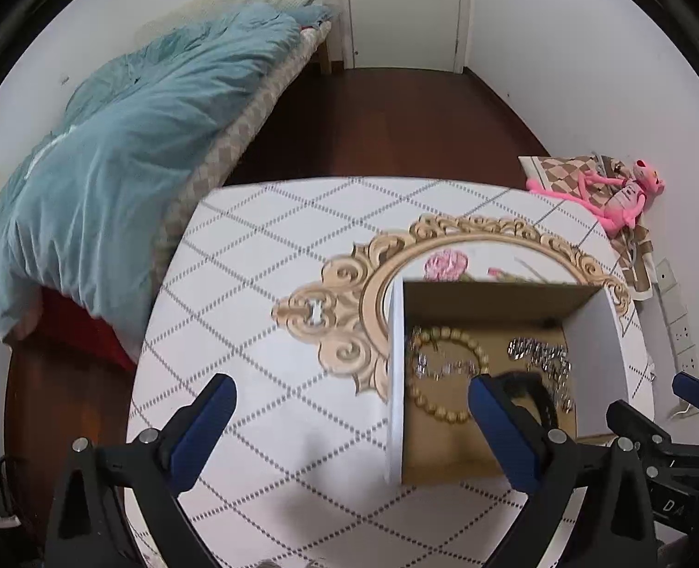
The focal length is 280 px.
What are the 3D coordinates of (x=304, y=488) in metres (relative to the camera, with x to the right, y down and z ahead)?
(-0.034, 0.150, 0.168)

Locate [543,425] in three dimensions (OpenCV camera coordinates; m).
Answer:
(0.160, 0.115, 0.171)

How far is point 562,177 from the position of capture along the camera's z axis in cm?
64.1

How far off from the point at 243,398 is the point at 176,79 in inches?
20.30

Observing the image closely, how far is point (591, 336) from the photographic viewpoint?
168mm

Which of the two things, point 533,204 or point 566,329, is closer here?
point 566,329

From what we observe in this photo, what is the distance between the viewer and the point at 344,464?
0.177 meters

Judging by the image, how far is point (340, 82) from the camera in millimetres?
1561

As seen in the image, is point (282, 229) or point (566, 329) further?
point (282, 229)

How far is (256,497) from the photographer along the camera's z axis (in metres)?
0.164

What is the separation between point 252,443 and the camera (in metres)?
0.187

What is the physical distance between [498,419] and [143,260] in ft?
1.095

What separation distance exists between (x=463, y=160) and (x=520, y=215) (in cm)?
91.6

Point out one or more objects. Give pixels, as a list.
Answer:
- light blue blanket (117, 164)

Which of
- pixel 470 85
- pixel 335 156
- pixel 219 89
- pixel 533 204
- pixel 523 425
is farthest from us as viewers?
pixel 470 85

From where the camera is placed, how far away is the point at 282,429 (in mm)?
193

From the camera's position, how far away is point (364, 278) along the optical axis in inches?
10.09

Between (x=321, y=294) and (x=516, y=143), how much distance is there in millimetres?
1446
